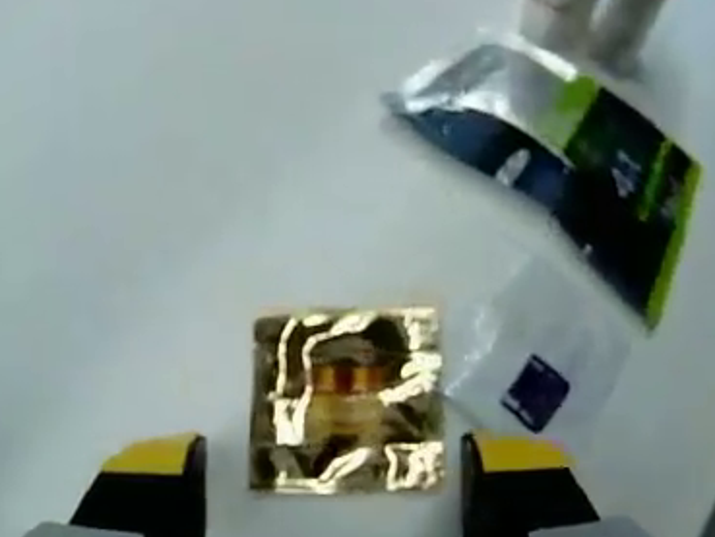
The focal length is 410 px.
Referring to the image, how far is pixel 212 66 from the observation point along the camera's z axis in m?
0.189

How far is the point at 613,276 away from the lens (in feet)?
0.488

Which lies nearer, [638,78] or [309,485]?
[309,485]

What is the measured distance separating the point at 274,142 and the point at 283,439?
4.71 inches

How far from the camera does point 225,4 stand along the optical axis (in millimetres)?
216

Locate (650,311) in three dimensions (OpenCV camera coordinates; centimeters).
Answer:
(12.7, 1.9, 14.4)

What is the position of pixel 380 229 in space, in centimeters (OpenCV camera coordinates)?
(0.9, -1.5, 15.4)

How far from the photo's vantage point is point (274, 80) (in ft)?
0.607

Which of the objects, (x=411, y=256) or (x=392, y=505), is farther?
(x=411, y=256)

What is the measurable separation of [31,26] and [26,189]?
0.708 ft

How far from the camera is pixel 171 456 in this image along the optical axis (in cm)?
8.5

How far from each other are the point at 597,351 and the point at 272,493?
129 millimetres

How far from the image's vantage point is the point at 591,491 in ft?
0.388

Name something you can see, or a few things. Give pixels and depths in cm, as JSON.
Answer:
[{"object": "gold sachet", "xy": [347, 400], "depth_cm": 13.0}]

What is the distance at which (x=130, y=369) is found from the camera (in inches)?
5.09

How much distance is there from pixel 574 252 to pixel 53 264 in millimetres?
222

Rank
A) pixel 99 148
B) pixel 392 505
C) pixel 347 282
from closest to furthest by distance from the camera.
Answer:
pixel 392 505 < pixel 347 282 < pixel 99 148

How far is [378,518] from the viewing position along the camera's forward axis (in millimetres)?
115
